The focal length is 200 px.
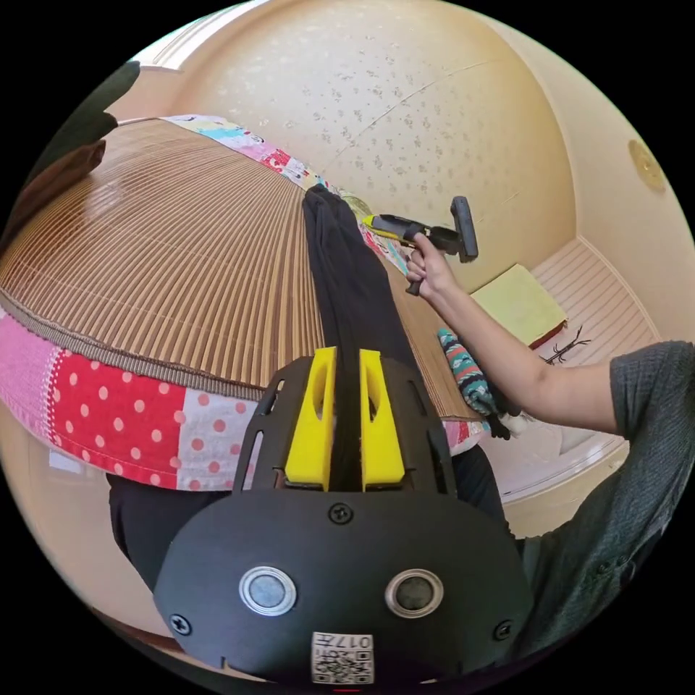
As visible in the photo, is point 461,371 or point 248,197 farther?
point 461,371

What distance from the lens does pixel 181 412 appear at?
0.358ft

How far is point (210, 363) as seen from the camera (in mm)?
138

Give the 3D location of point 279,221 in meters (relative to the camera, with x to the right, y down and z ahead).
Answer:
(-0.147, -0.276, 0.353)

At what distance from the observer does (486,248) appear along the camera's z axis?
1.75 m

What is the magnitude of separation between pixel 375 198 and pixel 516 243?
1803mm

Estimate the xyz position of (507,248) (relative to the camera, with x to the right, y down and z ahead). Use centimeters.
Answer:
(183.0, -123.7, 175.4)

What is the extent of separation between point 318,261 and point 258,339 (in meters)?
0.23

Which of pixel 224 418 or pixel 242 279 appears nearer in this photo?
pixel 224 418

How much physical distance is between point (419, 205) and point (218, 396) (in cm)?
184.8

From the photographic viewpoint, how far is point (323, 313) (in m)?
0.29

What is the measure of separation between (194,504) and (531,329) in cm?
267.3

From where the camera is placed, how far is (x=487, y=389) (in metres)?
0.65

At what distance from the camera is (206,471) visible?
4.48 inches

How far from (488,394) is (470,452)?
0.23m

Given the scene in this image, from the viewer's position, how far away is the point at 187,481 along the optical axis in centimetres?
10.1

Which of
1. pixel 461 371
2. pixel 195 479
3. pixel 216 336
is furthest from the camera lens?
pixel 461 371

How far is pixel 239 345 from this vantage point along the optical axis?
0.546ft

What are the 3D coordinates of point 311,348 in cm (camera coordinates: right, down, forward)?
(-4.5, -0.8, 23.4)

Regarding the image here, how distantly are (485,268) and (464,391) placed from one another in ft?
6.93

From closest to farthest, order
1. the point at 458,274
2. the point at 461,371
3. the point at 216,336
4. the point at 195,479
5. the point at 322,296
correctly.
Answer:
the point at 195,479 → the point at 216,336 → the point at 322,296 → the point at 461,371 → the point at 458,274

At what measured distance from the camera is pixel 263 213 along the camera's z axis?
1.071 feet

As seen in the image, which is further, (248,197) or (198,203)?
(248,197)
